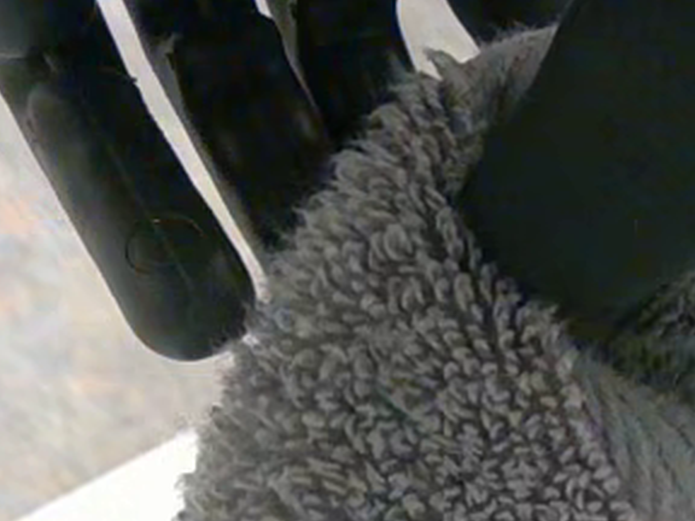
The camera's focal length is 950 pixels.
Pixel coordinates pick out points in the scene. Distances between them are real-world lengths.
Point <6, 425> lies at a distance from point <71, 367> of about 59 mm.
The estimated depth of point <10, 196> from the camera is 650 mm.
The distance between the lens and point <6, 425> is 671 mm.
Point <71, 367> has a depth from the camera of 676 mm.
